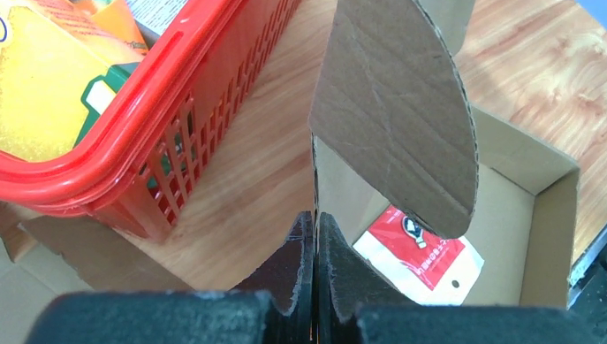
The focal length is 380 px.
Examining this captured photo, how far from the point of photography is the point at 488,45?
516mm

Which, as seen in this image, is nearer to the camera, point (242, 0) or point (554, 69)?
point (242, 0)

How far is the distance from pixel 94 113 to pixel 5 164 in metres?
0.084

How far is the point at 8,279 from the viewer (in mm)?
310

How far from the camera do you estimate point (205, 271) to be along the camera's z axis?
1.113 ft

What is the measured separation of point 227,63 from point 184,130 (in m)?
0.061

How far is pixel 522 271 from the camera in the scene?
38.9 cm

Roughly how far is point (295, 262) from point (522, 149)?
15.10 inches

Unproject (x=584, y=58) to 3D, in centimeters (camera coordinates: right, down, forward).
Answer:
(41.5, -16.7, 54.2)

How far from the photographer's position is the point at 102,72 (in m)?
0.186

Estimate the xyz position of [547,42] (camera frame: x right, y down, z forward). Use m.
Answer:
(0.358, -0.191, 0.542)

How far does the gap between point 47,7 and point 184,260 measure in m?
0.217

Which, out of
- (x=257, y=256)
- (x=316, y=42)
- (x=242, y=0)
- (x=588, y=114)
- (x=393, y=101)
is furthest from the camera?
(x=588, y=114)

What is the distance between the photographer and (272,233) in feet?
1.191

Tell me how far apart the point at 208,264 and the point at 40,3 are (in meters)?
0.227

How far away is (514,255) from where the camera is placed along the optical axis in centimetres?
39.6

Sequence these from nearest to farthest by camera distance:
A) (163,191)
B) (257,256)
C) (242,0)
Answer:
1. (242,0)
2. (163,191)
3. (257,256)

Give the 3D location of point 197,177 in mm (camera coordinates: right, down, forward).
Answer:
(-95, 5, 347)

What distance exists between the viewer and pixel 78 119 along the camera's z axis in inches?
7.52

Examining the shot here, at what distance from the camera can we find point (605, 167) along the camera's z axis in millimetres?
467

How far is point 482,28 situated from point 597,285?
35.7 cm

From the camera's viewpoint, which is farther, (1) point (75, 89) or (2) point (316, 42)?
(2) point (316, 42)

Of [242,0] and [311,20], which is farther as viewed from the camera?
[311,20]
